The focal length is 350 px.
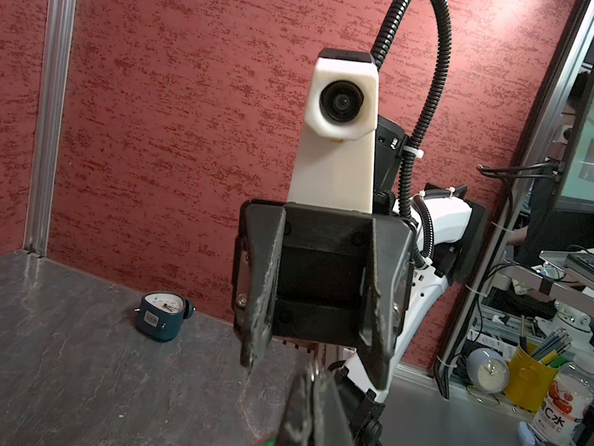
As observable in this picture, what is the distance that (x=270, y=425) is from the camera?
0.606 meters

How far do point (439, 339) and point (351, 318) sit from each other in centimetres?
73.2

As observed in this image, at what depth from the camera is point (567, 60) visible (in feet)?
1.999

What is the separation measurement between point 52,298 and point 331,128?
773 mm

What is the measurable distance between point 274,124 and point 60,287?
0.549 meters

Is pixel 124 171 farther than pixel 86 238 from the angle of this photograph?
No

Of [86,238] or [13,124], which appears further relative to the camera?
[86,238]

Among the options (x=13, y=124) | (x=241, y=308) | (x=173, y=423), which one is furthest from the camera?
(x=13, y=124)

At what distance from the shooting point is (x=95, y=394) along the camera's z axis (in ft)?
1.874

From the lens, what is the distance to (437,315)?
2.657ft

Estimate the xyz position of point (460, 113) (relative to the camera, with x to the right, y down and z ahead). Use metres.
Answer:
(0.343, -0.215, 0.694)

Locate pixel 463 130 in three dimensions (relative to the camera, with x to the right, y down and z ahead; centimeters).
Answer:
(35.1, -18.3, 70.3)

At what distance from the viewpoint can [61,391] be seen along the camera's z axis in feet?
1.840

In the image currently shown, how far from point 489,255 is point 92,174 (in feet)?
3.030

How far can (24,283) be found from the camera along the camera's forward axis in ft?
2.436

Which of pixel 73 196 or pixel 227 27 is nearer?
pixel 227 27

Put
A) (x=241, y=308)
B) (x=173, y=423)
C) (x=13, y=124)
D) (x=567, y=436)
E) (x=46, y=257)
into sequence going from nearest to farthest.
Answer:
(x=241, y=308), (x=173, y=423), (x=567, y=436), (x=13, y=124), (x=46, y=257)

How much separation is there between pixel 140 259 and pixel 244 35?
0.554 meters

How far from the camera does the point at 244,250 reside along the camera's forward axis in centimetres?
18.5

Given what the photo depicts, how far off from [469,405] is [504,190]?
453mm

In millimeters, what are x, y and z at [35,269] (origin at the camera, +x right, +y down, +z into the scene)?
(-566, 89, 790)

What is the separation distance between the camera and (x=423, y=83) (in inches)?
27.03

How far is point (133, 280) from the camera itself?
0.904 metres
